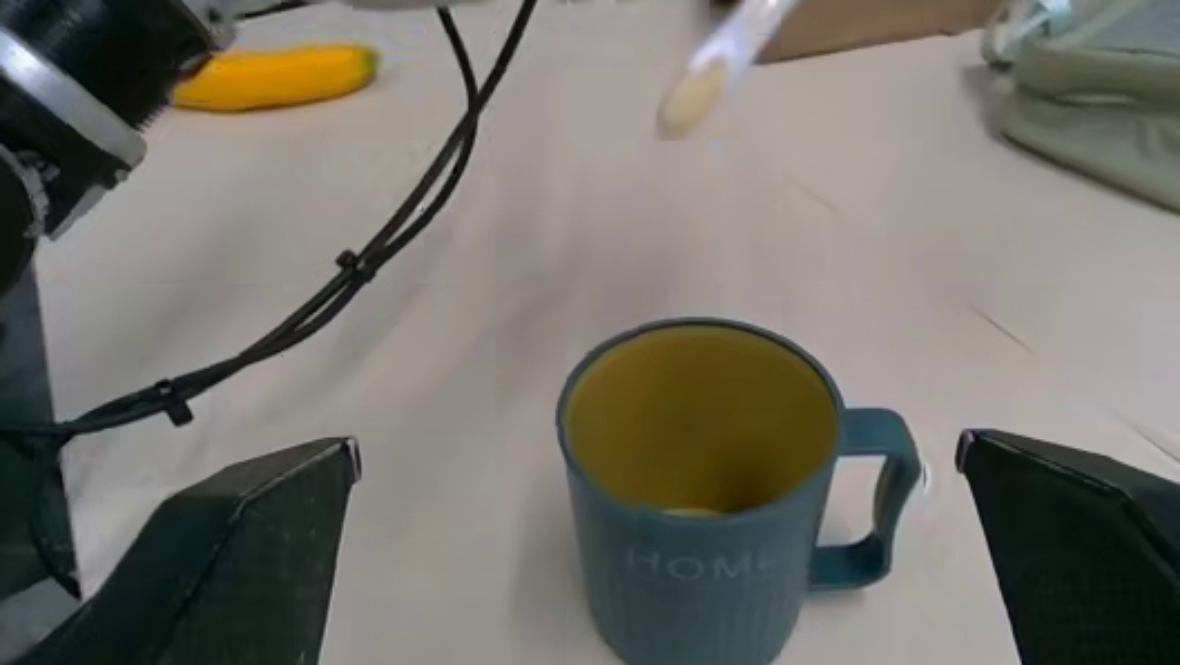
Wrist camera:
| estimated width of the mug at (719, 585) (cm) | 10 |
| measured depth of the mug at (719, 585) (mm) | 234 |
